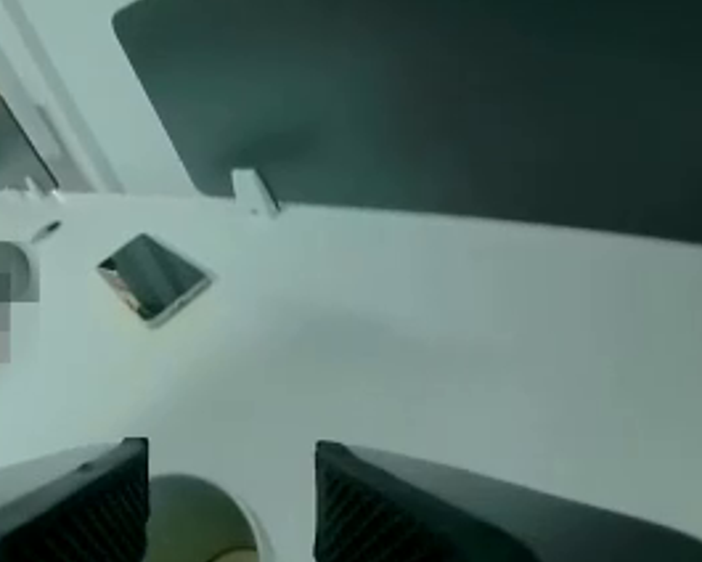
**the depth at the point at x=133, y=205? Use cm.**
53.7 cm

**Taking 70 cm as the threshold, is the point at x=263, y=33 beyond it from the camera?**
no

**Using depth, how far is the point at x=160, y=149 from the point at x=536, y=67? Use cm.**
58.9 cm

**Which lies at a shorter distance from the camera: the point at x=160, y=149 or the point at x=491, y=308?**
the point at x=491, y=308

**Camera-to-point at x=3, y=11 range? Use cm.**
44.8 cm

